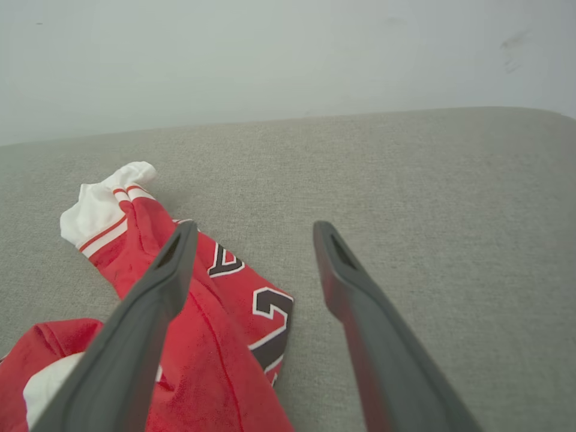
The z-distance from the camera to the surface at (309, 383) is 7 inches.
Between the surface at (493, 194) and the surface at (545, 254), the more distant from the lens is the surface at (493, 194).
The camera sees the surface at (1, 324) at a depth of 9 inches.
Taking depth into account, the surface at (5, 293) and the surface at (159, 294) are 11 inches apart.
For the surface at (159, 294) versus the surface at (5, 293), closer to the camera is the surface at (159, 294).
